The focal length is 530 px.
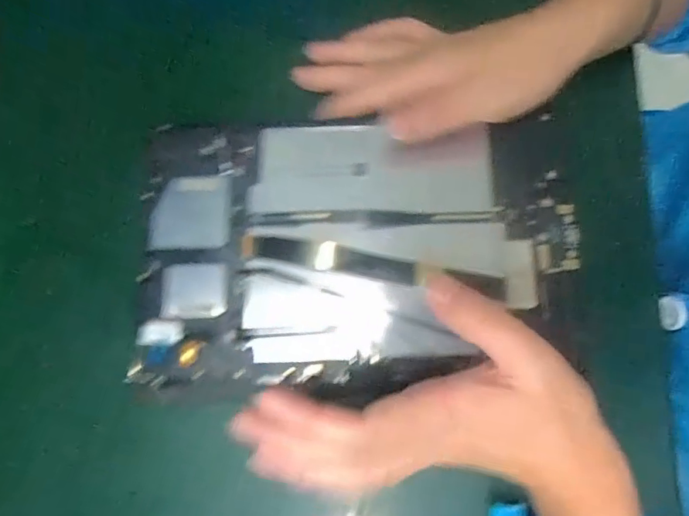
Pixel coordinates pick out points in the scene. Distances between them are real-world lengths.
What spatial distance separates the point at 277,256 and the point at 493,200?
12.6 cm

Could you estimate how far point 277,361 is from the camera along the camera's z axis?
0.28 m

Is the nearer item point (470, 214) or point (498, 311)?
point (498, 311)

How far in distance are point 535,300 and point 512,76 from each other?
0.394ft

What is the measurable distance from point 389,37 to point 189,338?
0.21 metres

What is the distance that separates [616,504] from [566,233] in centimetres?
13.6

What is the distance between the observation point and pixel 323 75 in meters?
0.33

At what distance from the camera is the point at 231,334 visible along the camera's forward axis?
0.28 metres

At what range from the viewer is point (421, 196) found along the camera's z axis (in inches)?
11.74

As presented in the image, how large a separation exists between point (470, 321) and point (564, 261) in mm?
93

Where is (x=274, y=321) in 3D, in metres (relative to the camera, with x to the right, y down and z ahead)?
(-0.038, 0.035, 0.289)

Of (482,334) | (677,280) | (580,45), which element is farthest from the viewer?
(677,280)

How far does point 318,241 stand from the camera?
29.9 cm

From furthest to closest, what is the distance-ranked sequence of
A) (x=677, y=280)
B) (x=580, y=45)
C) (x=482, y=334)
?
(x=677, y=280) → (x=580, y=45) → (x=482, y=334)

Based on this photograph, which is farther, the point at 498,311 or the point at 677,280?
the point at 677,280

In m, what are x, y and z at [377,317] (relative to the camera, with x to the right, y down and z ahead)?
(0.018, 0.033, 0.285)

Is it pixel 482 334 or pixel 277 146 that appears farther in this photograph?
pixel 277 146

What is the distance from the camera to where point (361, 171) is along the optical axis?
0.30m

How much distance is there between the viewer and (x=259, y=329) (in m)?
0.29

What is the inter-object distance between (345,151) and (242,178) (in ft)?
0.20

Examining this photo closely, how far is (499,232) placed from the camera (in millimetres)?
291

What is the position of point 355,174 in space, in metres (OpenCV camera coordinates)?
(0.006, -0.048, 0.304)

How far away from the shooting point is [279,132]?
0.31m
